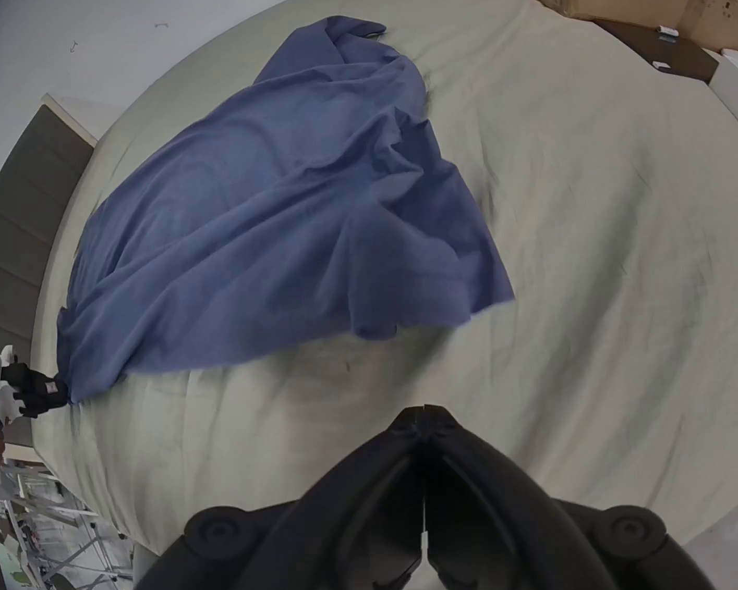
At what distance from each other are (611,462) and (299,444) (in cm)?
18.7

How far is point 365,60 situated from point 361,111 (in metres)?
0.095

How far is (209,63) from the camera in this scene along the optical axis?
492 mm

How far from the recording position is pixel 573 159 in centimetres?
17.0

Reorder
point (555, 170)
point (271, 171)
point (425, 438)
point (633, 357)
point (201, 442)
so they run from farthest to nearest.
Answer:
1. point (271, 171)
2. point (201, 442)
3. point (555, 170)
4. point (633, 357)
5. point (425, 438)

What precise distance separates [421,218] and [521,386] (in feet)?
0.411

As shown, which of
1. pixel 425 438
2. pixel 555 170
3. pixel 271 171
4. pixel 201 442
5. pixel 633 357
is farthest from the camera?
pixel 271 171

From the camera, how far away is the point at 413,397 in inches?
6.28

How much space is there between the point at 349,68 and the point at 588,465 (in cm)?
39.6

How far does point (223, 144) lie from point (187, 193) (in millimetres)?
69

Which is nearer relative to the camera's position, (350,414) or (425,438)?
(425,438)

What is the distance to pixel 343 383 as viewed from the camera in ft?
0.573

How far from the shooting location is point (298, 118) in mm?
264

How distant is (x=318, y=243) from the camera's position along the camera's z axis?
8.06 inches

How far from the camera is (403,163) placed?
0.204 metres

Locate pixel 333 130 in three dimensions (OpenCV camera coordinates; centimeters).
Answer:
(-3.7, -14.7, 24.1)

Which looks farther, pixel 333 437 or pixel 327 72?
pixel 327 72

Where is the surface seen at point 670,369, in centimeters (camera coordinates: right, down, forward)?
(17.8, 4.8, 11.0)

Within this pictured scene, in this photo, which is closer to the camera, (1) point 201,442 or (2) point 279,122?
(1) point 201,442

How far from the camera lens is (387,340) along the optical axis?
17.4 cm

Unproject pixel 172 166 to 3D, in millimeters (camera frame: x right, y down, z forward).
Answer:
(-281, -172, 335)

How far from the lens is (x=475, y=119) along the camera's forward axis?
8.08 inches

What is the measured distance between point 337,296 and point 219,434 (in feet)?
0.456
